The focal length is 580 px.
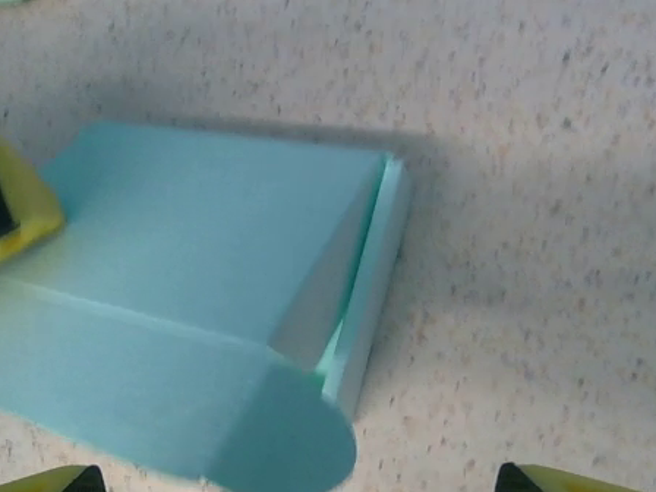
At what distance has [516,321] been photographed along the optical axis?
0.228 metres

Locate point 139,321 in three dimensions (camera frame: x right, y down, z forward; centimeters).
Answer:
(-5.4, 2.2, 16.0)

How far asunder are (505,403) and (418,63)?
157mm

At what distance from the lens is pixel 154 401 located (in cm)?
13.9

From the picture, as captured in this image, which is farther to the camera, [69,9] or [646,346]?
[69,9]

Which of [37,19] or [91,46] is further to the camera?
[37,19]

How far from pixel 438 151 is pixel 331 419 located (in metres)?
0.149

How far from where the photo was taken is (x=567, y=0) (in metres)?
0.264

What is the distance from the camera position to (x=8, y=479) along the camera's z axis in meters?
0.268

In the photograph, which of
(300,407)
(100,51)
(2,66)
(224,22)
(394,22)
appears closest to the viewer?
(300,407)

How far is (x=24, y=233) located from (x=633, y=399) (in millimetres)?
217

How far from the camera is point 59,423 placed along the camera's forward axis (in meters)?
0.135

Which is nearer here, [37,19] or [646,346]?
[646,346]

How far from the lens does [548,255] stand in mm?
232

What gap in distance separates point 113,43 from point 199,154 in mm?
155

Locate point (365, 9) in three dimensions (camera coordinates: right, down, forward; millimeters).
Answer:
(18, -117, 293)

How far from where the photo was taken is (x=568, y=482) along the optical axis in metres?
0.082

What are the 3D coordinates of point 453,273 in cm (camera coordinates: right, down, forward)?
(5.1, 1.1, 24.1)

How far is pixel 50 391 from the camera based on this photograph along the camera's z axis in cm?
14.2

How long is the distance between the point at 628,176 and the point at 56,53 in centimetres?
32.1

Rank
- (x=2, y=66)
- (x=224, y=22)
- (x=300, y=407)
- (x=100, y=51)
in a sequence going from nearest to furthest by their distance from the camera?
(x=300, y=407) < (x=224, y=22) < (x=100, y=51) < (x=2, y=66)

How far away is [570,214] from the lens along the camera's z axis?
0.235 m

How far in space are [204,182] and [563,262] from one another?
0.467ft
